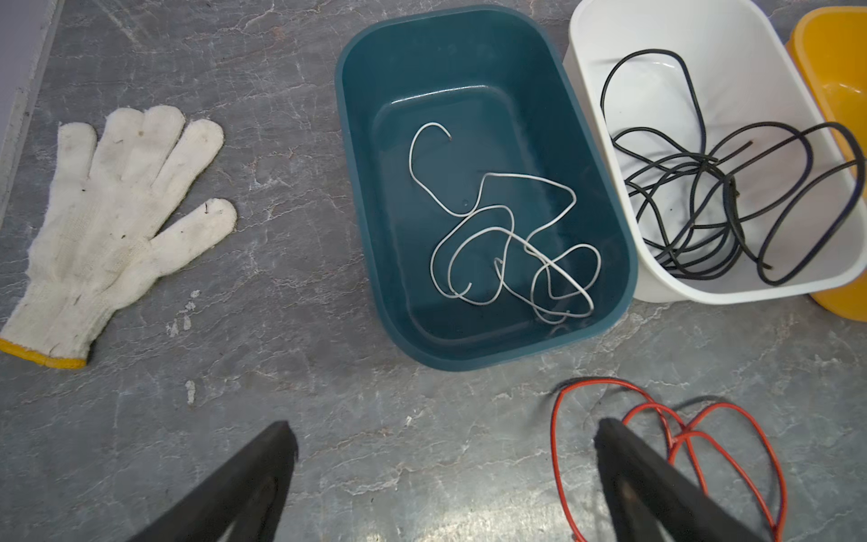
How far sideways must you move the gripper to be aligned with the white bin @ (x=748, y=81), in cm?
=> Close to 26.3 cm right.
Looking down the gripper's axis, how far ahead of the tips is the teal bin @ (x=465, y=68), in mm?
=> Roughly 258 mm.
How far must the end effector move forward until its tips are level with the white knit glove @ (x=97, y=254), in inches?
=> The white knit glove @ (x=97, y=254): 6.3 in.
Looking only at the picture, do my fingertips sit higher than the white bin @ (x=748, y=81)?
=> Nope.
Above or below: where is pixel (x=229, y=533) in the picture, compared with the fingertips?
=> In the picture, pixel (x=229, y=533) is below the fingertips.
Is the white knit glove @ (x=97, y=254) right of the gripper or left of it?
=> Looks like left.
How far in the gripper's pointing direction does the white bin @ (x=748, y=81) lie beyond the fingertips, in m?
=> About 0.228 m.
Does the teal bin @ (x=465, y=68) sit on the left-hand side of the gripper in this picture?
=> Nope
